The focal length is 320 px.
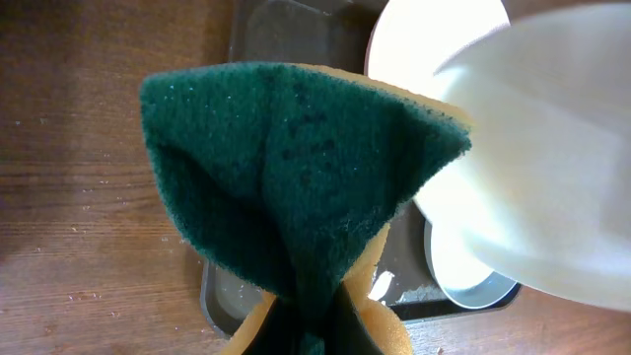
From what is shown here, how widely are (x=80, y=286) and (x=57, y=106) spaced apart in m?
0.124

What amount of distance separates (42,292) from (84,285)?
2.3 centimetres

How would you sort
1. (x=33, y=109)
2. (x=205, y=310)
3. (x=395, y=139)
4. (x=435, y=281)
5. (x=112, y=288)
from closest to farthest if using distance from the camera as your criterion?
(x=395, y=139) → (x=33, y=109) → (x=112, y=288) → (x=205, y=310) → (x=435, y=281)

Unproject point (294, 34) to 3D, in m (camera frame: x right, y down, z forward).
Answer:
(-0.020, -0.124, 0.275)

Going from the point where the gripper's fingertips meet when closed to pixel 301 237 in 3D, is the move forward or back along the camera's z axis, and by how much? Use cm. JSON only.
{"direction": "back", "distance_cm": 1.8}

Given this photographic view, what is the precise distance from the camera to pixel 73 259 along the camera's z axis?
219 millimetres

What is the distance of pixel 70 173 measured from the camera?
21.5cm

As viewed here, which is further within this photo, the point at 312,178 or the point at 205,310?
the point at 205,310

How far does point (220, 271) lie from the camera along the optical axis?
26.1cm

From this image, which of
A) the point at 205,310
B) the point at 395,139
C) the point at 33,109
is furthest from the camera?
the point at 205,310

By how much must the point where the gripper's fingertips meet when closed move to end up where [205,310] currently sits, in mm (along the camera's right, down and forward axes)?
(-89, 72, 161)

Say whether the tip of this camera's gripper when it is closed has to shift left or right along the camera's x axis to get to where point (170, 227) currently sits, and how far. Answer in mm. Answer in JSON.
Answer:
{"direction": "left", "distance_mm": 112}

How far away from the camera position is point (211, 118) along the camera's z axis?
76 mm

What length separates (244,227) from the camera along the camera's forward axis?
0.080m

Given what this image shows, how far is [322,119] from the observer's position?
7.6 centimetres

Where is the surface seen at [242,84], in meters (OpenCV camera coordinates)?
(-0.018, -0.022, 0.076)

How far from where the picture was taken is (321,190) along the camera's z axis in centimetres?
7.6

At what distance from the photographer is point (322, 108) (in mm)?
76

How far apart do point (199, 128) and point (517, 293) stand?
486 mm

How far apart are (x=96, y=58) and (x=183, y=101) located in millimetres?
198

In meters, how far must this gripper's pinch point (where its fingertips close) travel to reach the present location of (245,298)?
0.198

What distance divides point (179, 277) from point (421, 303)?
25.9cm

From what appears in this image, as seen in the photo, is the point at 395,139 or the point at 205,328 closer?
the point at 395,139

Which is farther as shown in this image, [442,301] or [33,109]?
[442,301]

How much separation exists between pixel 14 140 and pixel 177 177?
0.205 metres

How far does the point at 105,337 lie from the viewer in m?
0.230

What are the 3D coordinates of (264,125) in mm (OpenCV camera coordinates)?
(-13, -13, 77)
